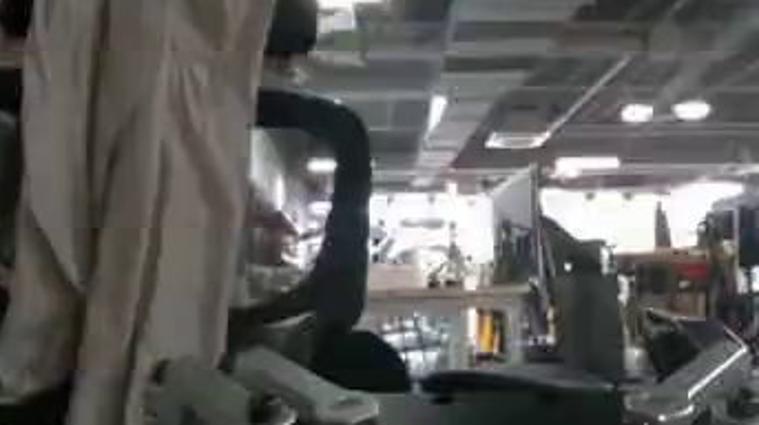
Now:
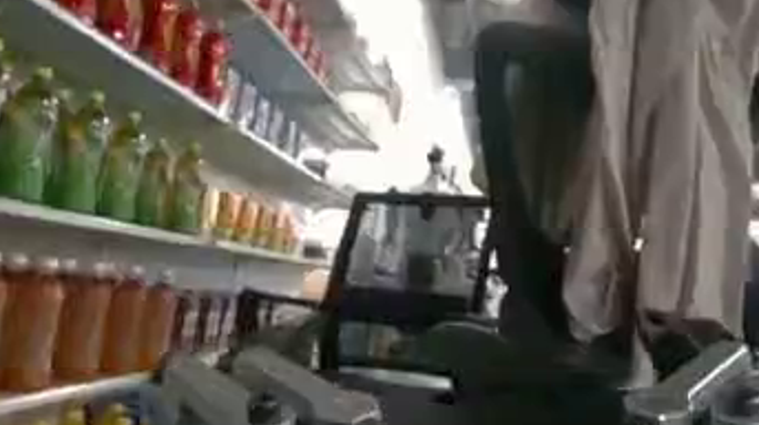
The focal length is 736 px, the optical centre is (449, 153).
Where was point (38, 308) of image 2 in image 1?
out of view
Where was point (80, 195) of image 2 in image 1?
out of view
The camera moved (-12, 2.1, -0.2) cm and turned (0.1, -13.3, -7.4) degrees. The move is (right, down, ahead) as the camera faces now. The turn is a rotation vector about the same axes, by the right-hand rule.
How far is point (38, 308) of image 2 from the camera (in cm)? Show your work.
Match in image 1: out of view, so can't triangulate
Depth ≈ 72.9 cm
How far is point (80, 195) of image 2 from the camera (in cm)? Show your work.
Match in image 1: out of view, so can't triangulate
Depth ≈ 77.2 cm
